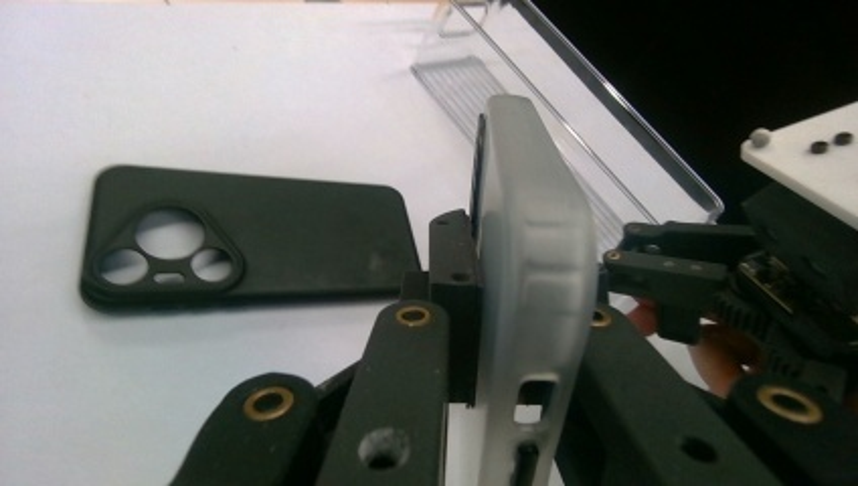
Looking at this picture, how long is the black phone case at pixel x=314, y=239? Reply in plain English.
It measures roughly 16.1 centimeters.
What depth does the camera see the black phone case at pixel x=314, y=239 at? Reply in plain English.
I'd say 24.2 centimeters.
